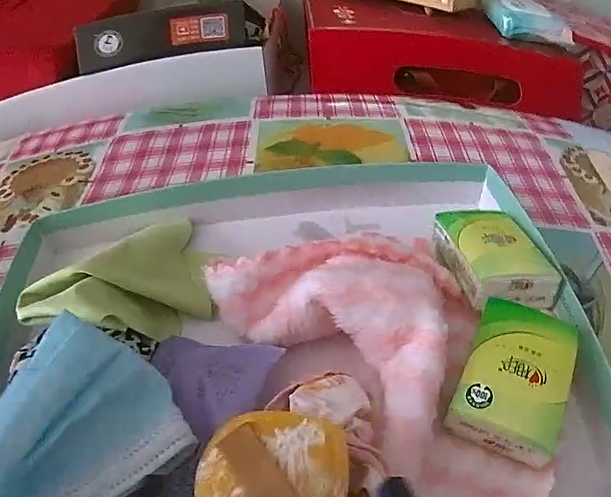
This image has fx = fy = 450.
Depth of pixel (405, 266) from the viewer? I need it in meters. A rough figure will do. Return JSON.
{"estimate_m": 0.19}

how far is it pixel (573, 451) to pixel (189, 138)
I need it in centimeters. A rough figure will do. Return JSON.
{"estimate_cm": 34}

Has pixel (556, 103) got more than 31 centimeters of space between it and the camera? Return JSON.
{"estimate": true}

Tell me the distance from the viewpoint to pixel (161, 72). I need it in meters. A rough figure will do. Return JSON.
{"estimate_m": 0.43}

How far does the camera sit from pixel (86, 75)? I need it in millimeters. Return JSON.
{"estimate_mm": 425}

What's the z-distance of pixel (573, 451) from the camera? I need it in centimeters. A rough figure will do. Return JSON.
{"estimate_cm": 16}

